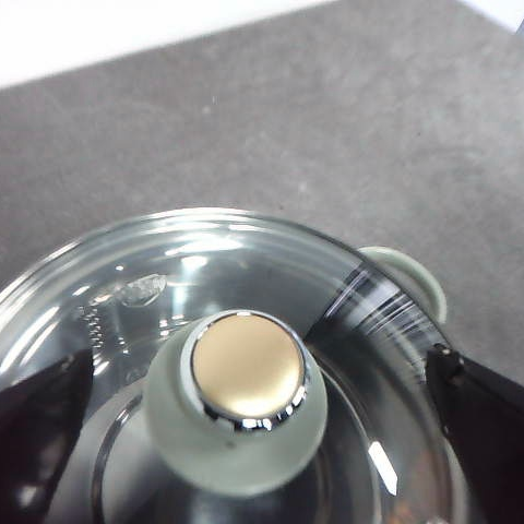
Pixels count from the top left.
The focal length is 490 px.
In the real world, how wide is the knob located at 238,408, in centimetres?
6.8 centimetres
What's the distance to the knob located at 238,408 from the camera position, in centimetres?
17.2 centimetres
